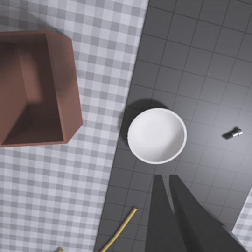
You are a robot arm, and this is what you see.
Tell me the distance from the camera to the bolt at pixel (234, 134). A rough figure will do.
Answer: 30 cm
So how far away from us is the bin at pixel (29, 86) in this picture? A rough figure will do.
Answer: 29 cm
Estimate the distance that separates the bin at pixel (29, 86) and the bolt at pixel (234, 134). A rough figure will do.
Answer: 30 cm
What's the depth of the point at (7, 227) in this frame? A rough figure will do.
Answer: 37 cm
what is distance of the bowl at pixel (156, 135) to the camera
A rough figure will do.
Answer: 31 cm
